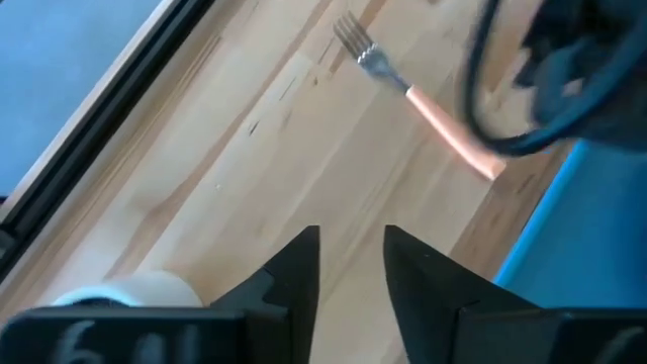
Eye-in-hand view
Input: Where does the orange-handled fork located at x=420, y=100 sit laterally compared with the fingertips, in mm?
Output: Right: 78 mm
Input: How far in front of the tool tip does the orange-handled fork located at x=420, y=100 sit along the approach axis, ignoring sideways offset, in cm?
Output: 22.0 cm
